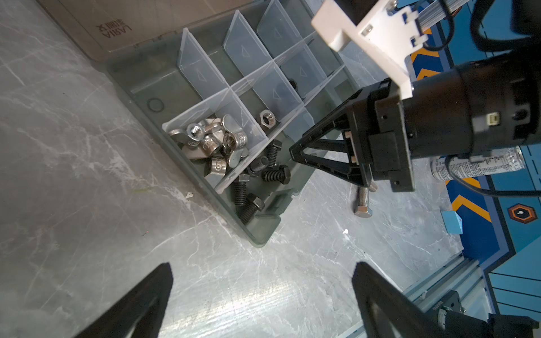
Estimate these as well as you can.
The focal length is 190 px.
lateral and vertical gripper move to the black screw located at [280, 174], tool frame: 24 mm to the right, 31 mm down
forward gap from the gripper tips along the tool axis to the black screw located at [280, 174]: 152 mm
